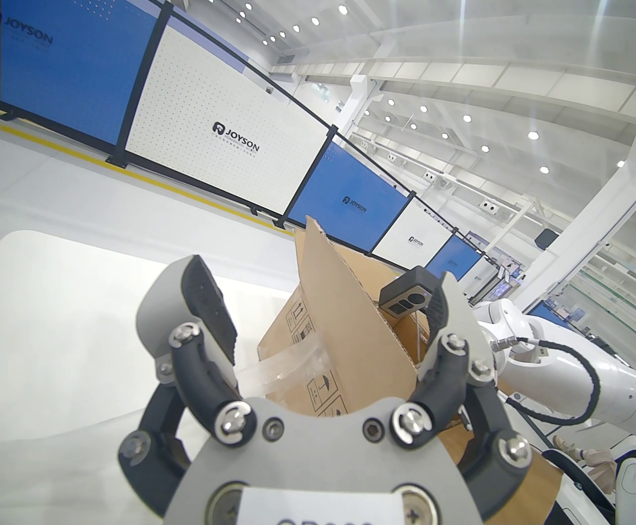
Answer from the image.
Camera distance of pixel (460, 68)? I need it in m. 7.00 m
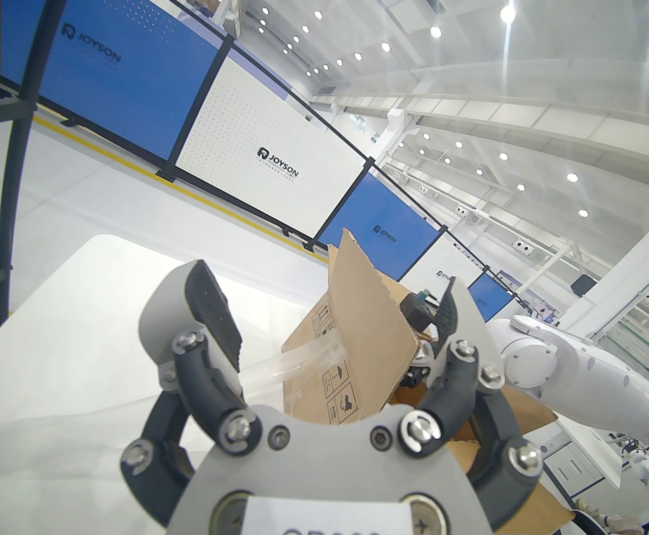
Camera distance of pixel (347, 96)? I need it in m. 8.97 m
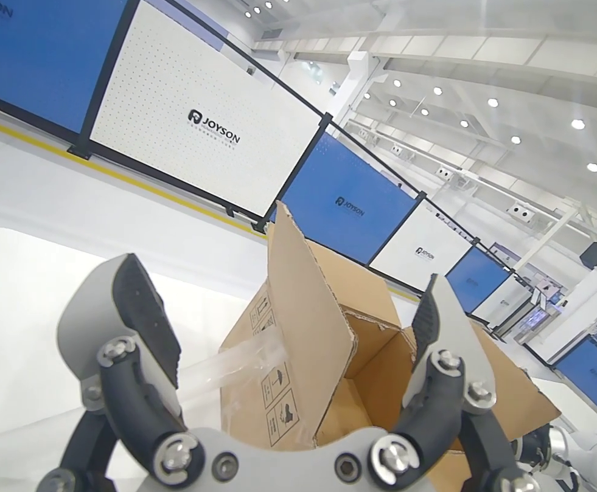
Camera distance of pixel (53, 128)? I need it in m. 1.83 m
